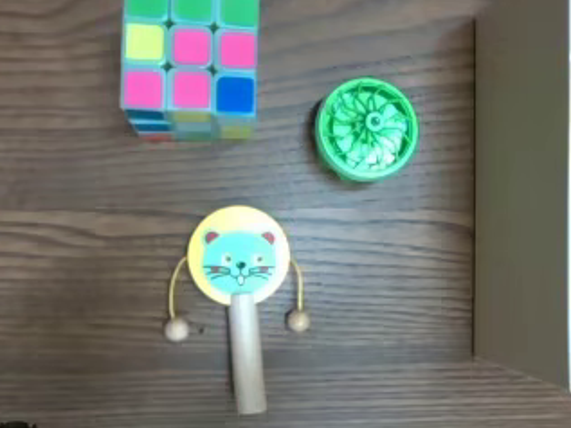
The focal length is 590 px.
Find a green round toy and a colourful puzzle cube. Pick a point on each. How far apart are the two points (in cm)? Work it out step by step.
Green round toy: at (368, 119), depth ≈ 29.4 cm
Colourful puzzle cube: at (188, 99), depth ≈ 24.6 cm
Gap across the image ≈ 7.9 cm
Depth gap = 29.4 − 24.6 = 4.8 cm
Distance = √(gap across the image² + depth gap²) = √(7.9² + 4.8²) = 9.2 cm
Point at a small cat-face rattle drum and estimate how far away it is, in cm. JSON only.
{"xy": [240, 259], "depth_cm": 29.4}
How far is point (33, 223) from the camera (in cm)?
28.5
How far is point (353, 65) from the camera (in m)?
0.32
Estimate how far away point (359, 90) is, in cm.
29.4
